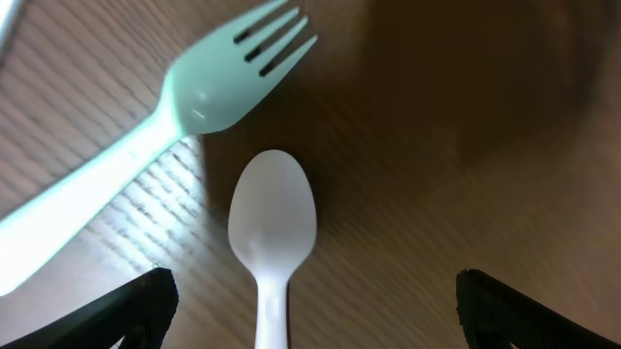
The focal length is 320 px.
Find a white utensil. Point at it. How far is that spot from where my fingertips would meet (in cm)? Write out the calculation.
Where the fingertips would meet: at (309, 286), depth ≈ 9.5 cm
White utensil: at (273, 217), depth ≈ 12.7 cm
Forward = object depth - fingertip depth = 12.7 - 9.5 = 3.2 cm
Right of the fingertips ≈ -1.5 cm
Down from the fingertips ≈ -1.7 cm
Distance = sqrt(forward^2 + right^2 + down^2) = sqrt(3.2^2 + (-1.5)^2 + (-1.7)^2) = 3.9 cm
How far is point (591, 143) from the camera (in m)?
0.133
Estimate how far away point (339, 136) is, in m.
0.119
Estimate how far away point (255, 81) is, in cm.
10.7
